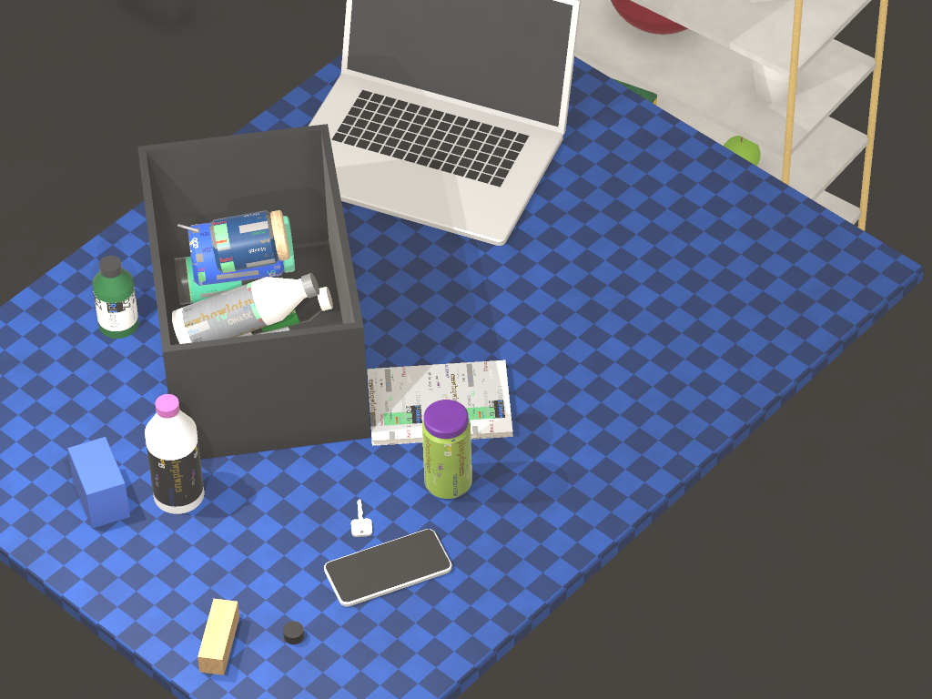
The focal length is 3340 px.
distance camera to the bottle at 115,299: 453 cm
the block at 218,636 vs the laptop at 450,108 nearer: the block
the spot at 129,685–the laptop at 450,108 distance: 101 cm
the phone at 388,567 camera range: 431 cm
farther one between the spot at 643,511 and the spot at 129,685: the spot at 129,685
